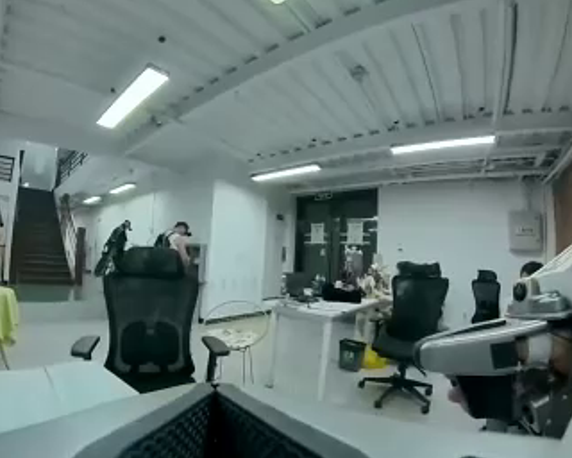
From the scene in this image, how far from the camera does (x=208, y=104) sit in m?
2.64

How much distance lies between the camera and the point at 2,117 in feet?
7.20

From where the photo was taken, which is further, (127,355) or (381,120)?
(381,120)

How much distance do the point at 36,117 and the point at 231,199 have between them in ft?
10.63

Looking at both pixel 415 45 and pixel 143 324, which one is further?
pixel 415 45

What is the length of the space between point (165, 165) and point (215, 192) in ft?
3.54

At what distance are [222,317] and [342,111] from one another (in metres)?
3.48

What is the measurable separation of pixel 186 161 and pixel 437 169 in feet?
13.94

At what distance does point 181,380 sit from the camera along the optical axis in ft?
3.96

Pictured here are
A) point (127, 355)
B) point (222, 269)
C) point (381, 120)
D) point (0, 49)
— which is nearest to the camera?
point (127, 355)

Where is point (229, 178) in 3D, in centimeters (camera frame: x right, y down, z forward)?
(-92.2, -87.0, 442.9)

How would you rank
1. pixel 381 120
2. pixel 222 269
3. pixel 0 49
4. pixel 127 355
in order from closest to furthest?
pixel 127 355 < pixel 0 49 < pixel 381 120 < pixel 222 269

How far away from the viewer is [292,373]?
2524 mm

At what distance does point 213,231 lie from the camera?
162.04 inches

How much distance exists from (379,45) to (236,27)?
3.854ft

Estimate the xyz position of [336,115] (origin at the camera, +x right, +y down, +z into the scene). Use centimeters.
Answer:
(65.3, -138.0, 326.1)

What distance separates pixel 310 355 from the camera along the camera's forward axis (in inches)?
121.75

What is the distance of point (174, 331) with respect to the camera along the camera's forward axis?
128.1cm

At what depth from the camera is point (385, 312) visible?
3065 millimetres

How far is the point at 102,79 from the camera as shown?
2.20 m

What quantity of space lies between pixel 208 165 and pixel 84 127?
6.596ft

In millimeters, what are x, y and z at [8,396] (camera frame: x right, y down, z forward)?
(-574, 362, 313)
